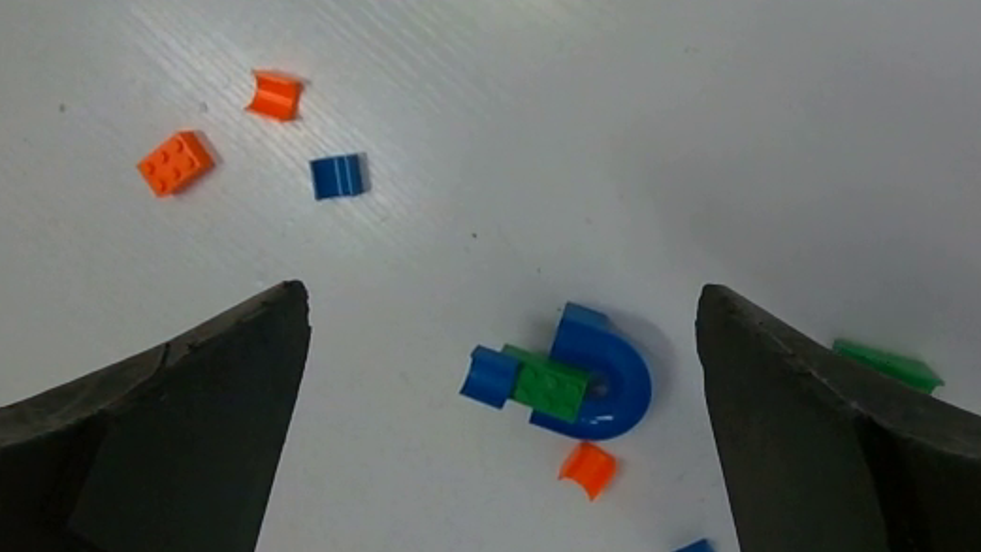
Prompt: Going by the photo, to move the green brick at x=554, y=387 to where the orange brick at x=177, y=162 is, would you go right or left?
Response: left

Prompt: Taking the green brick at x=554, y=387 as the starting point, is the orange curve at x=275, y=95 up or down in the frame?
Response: up

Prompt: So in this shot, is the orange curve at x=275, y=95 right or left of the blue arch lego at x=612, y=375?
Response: left

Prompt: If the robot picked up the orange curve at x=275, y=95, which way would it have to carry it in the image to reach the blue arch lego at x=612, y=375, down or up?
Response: down

